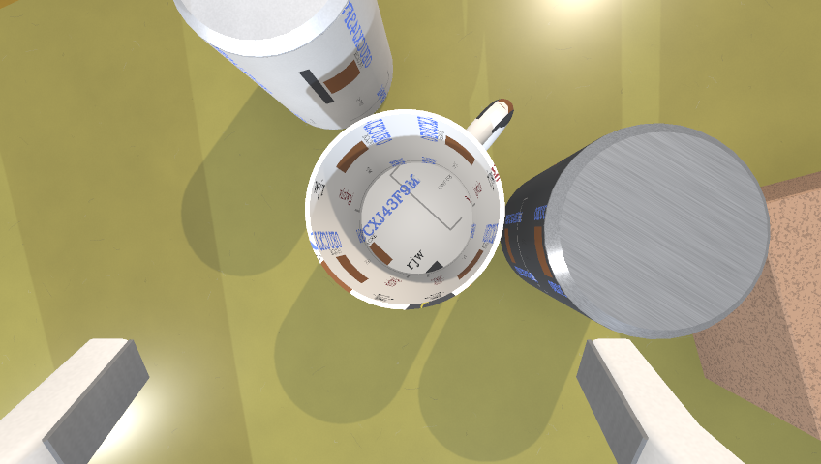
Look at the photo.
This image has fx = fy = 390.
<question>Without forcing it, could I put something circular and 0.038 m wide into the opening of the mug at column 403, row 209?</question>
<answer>Yes</answer>
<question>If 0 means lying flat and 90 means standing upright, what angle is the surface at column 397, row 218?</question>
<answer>Roughly 0°</answer>
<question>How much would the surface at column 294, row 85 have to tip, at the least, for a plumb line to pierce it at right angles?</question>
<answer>Roughly 90°</answer>
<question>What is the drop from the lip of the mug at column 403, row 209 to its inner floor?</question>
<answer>Roughly 0.091 m</answer>
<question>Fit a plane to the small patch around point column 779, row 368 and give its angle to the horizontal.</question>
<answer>Roughly 90°</answer>
